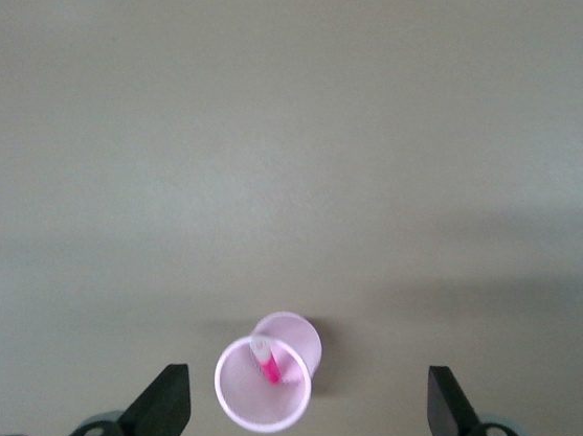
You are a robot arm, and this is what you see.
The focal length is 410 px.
up/down move to align with the pink cup (tool frame) - 130 mm down
lateral gap to the pink marker - 56 mm left
the pink cup left or right of hand - Left
tool tip to the pink marker along axis - 193 mm
